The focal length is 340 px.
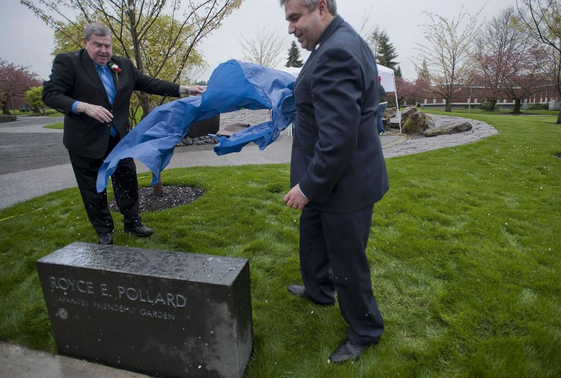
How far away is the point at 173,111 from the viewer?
9.48ft

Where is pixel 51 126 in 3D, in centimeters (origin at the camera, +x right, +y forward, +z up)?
(-1308, 1941, 356)

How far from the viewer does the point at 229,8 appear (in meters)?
4.69

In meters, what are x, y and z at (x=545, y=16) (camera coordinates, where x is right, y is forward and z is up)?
(6.66, 8.56, 4.33)

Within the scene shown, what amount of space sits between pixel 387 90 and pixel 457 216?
30.5ft

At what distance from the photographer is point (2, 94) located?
30984 mm

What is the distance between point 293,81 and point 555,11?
8812 millimetres

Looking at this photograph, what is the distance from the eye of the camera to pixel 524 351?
2.11 meters

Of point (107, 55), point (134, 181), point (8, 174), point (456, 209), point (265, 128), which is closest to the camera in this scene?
point (265, 128)

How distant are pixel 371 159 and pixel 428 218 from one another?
8.97 ft

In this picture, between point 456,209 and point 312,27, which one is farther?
point 456,209

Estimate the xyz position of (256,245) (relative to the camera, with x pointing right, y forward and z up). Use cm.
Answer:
(-25, 354, -59)

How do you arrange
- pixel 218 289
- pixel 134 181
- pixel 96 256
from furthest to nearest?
pixel 134 181
pixel 96 256
pixel 218 289

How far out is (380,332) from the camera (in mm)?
2188

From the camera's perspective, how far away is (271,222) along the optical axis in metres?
4.12

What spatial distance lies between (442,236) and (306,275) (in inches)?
76.4

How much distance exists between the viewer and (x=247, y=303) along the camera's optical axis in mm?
2008

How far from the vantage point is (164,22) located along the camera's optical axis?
6859 mm

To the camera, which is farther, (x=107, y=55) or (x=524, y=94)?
(x=524, y=94)

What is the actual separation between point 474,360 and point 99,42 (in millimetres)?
3741

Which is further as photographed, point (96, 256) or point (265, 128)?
point (265, 128)

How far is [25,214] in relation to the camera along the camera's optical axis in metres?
4.49

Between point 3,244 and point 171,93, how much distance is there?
240cm
